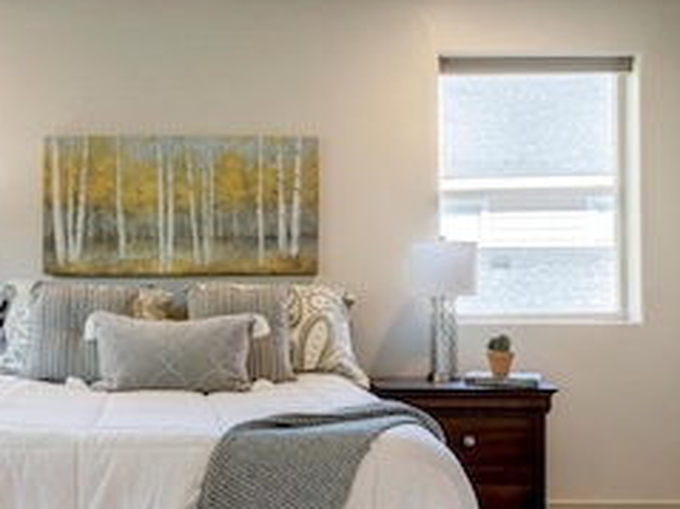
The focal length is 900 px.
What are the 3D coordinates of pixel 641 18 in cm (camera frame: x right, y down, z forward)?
(130, -105, 441)

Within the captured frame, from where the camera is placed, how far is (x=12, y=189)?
3869 millimetres

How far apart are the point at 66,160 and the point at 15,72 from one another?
18.6 inches

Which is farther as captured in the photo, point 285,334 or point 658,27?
point 658,27

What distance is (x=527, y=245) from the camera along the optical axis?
14.5 feet

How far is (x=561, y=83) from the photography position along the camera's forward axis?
446cm

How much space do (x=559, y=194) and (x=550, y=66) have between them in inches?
23.0

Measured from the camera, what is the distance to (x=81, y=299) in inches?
136

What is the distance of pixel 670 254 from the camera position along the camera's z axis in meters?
4.41

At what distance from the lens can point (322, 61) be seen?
13.6 feet

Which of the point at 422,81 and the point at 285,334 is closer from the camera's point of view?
the point at 285,334

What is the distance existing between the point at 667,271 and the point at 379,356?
4.40 feet

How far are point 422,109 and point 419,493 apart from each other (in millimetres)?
2440

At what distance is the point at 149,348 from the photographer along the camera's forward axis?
3.12 metres

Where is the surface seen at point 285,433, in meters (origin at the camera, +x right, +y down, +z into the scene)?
(-0.14, 0.43, 2.18)

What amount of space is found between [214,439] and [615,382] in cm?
267

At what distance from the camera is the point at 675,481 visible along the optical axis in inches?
172

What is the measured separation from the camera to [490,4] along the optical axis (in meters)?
4.29

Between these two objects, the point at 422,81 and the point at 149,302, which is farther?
the point at 422,81

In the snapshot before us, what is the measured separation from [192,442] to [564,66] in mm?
2968

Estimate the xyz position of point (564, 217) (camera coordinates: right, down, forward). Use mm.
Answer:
(993, -166, 4444)
